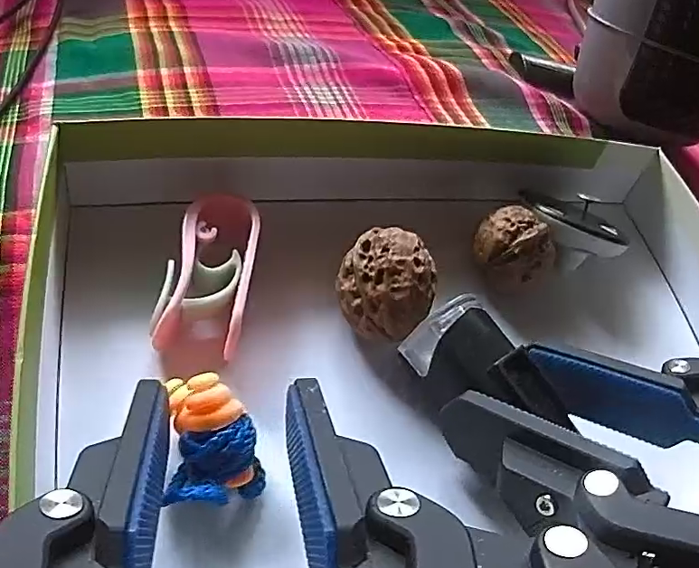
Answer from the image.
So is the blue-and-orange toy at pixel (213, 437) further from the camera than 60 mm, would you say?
Yes
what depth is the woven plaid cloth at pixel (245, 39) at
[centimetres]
24.9 cm
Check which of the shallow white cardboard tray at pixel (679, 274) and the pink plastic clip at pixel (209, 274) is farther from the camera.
The shallow white cardboard tray
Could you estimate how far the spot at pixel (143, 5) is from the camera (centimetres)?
25.3 cm
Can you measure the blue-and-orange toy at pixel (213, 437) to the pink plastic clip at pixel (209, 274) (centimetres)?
4.6 cm
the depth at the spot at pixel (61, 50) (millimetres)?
215 mm
